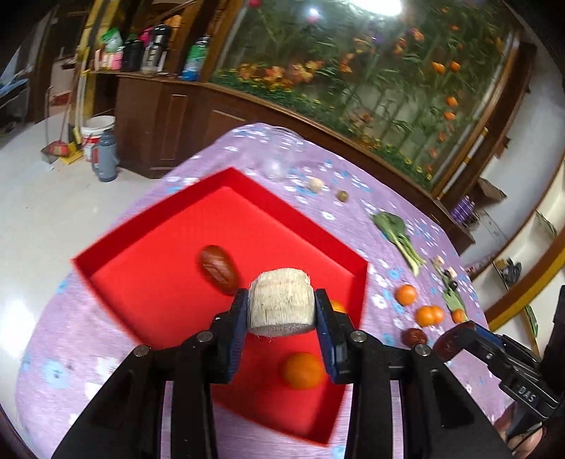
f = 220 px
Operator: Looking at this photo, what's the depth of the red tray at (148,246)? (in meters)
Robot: 0.182 m
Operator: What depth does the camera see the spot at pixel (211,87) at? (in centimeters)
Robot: 103.6 cm
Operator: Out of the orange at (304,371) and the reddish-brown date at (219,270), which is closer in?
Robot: The orange
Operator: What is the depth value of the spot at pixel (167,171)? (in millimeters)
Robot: 1390 mm
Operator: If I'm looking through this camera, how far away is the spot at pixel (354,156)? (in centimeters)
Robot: 125.1 cm
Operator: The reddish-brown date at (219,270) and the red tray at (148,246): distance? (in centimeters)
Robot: 7.7 cm
